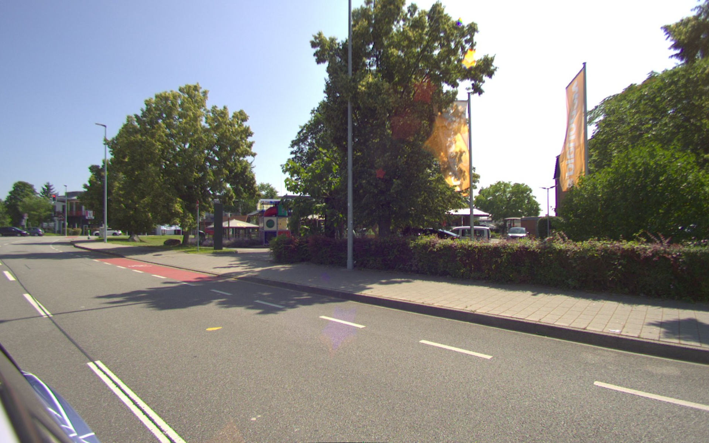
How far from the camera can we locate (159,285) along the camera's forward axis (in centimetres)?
981

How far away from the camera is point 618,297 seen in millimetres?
6939

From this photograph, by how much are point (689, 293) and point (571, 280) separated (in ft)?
5.97

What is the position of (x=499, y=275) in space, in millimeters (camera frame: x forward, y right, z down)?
(8778, 3589, 1278)

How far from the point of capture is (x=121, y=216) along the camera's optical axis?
3648cm

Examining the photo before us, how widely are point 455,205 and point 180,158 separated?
20988mm

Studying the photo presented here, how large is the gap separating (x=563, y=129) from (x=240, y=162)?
19924 millimetres

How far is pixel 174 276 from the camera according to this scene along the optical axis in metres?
11.9

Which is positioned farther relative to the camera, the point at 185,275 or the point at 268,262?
the point at 268,262

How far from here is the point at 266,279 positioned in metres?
10.2

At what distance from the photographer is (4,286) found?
9.44 m

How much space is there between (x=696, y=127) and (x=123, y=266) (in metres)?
23.4

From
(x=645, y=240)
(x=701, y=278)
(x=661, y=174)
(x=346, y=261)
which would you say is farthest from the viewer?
(x=346, y=261)

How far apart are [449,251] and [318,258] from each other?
4977 millimetres

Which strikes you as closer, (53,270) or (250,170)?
(53,270)

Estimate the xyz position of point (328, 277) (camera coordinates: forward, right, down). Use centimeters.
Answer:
(1041, -57, 156)

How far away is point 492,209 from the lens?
77.7 m

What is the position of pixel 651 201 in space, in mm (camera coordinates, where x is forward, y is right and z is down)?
(8145, 6694, -401)

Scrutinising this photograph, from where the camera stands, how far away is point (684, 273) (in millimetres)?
6571

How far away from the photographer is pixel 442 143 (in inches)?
522

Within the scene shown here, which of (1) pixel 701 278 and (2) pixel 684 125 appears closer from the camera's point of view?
(1) pixel 701 278

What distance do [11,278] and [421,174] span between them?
12974 mm

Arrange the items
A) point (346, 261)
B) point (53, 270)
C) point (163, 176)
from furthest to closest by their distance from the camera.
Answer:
point (163, 176) → point (53, 270) → point (346, 261)
